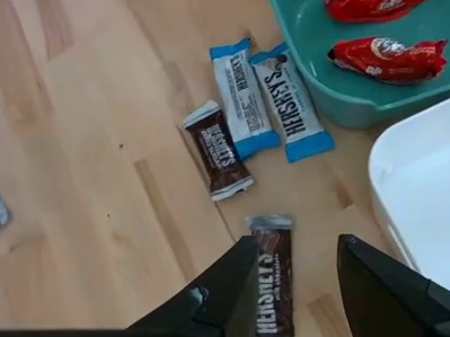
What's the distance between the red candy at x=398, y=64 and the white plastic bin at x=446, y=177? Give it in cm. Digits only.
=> 8.1
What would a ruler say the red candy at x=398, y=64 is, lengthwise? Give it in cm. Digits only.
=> 7.7
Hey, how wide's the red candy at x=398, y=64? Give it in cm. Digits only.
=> 2.8
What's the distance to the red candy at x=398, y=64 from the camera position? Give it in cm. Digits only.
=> 24.4
